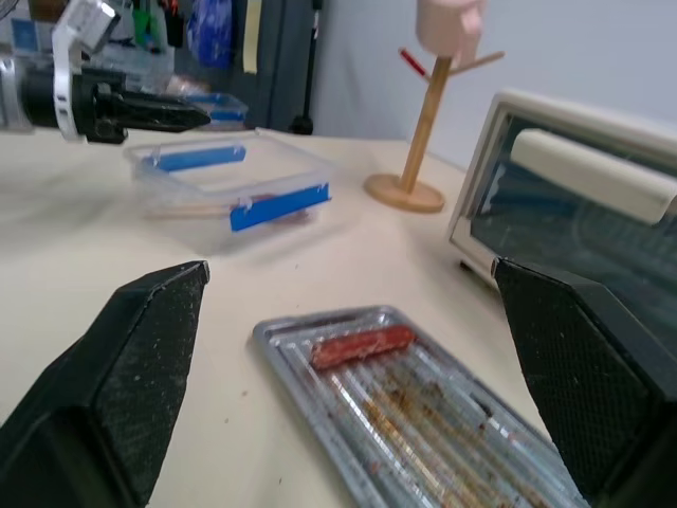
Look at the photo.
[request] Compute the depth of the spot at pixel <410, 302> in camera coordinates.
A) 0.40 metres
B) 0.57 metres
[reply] A)
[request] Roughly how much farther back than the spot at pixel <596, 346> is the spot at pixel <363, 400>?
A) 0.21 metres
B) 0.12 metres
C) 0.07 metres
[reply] A)
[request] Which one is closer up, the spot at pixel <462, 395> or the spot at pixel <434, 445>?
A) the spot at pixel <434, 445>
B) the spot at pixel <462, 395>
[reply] A)
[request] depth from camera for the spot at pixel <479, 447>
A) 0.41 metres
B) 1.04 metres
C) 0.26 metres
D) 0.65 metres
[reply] C)
